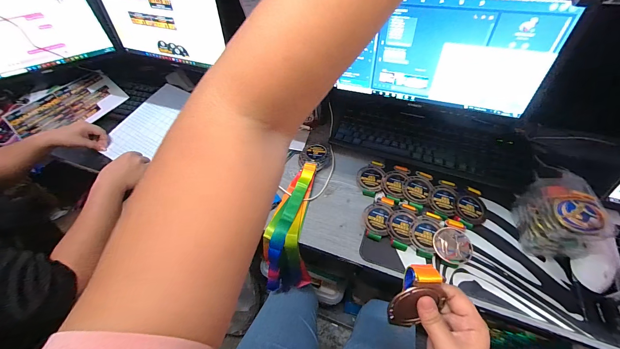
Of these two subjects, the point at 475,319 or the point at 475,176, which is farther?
the point at 475,176

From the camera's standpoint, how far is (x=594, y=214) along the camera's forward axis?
15.69 inches

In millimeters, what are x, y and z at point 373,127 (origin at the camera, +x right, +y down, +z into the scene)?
(158, -117, 660)

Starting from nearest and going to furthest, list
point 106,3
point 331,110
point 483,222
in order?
point 483,222, point 331,110, point 106,3

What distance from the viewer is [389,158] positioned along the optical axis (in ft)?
2.026

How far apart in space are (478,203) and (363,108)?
34.4 cm

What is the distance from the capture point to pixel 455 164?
0.582 m

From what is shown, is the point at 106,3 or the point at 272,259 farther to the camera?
the point at 106,3

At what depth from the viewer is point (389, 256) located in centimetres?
49.1

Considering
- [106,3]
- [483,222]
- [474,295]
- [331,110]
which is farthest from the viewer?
[106,3]

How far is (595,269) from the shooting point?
420mm

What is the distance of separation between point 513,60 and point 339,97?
1.162ft

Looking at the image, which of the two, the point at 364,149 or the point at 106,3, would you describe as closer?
the point at 364,149

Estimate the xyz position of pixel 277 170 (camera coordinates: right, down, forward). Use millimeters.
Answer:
(-23, -3, 189)

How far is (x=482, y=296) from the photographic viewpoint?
1.442 feet

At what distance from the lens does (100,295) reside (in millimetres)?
131

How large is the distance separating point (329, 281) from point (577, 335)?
0.556 metres

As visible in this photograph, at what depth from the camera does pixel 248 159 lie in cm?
16.8

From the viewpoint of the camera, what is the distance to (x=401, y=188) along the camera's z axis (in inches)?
21.97

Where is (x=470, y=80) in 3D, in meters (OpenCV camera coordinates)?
(0.325, -0.191, 0.536)

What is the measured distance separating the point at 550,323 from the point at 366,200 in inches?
13.55

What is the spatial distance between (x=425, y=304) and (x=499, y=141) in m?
0.498

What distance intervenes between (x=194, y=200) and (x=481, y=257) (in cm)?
50.2
